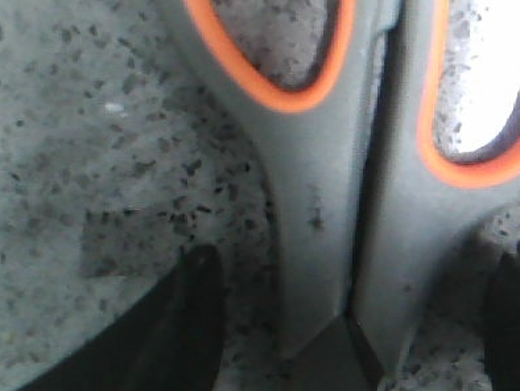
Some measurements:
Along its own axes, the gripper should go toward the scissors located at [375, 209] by 4 millimeters to the right and 15 millimeters up.
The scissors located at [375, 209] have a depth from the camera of 116 millimeters.
